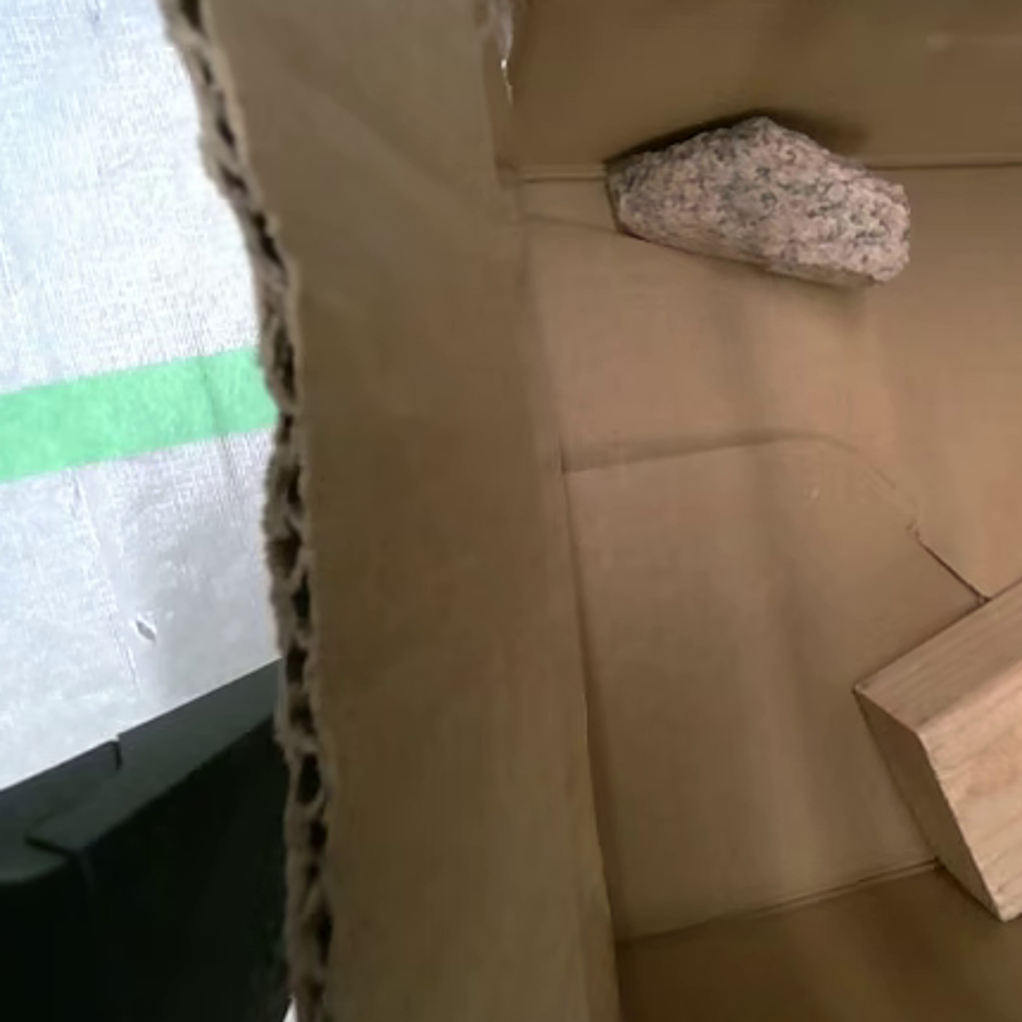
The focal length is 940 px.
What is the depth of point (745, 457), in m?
0.24
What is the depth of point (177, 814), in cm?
6.7
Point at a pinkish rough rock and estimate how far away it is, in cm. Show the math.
Position in the image: (749, 193)
Endpoints: (623, 159), (907, 228)
Size in pixels = sqrt((907 - 623)**2 + (228 - 159)**2) = 292 px
Real size ~ 6.7 cm
Distance from the camera = focal length * real size / size in pixels = 940 * 6.7 / 292 = 21.6 cm
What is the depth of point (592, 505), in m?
0.23
